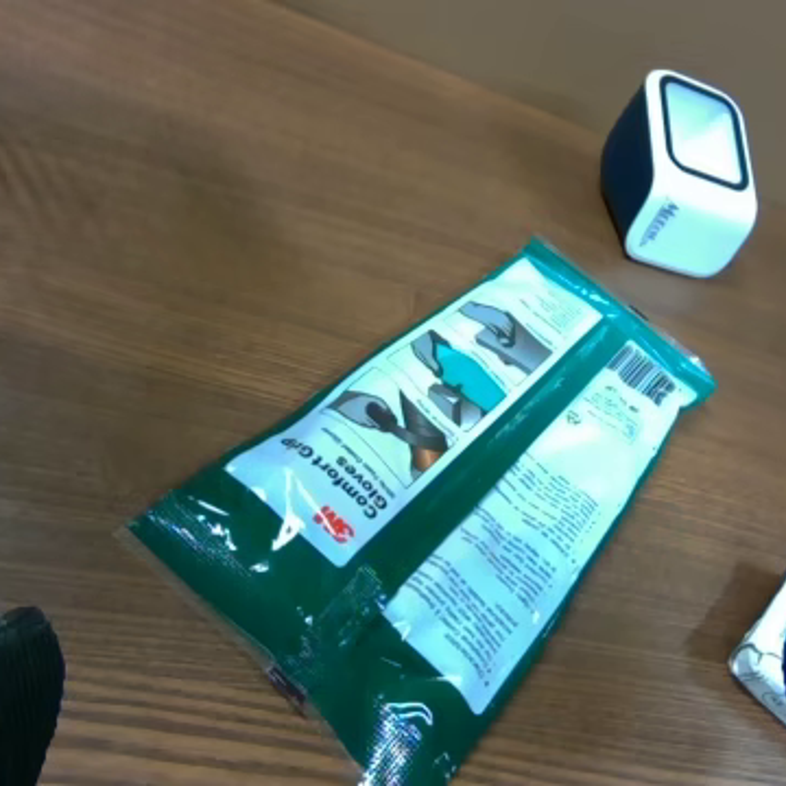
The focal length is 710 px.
From where the picture was taken, the packet located at (385, 538) is about 26.8 cm away.
The horizontal offset in the image from the tool tip to the packet located at (385, 538) is 1.5 cm to the left.
